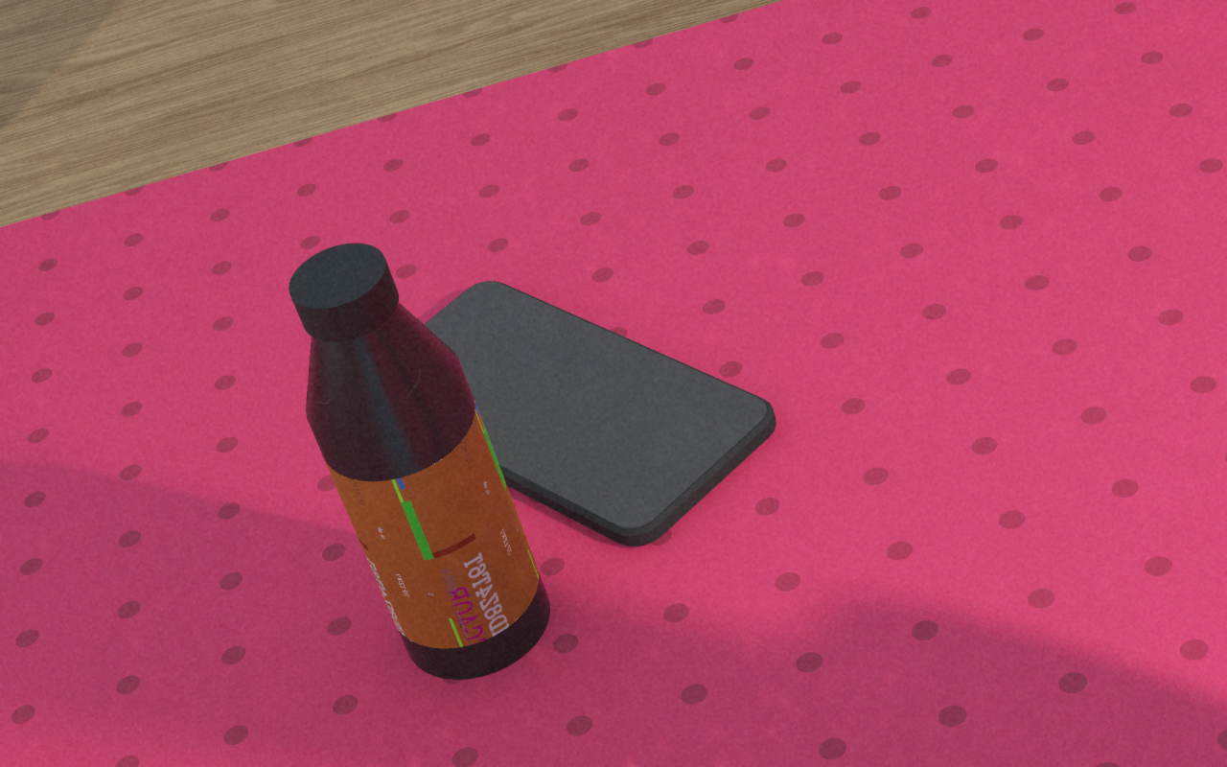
the bottle est. width - 5 centimeters
closer: the phone or the bottle - the bottle
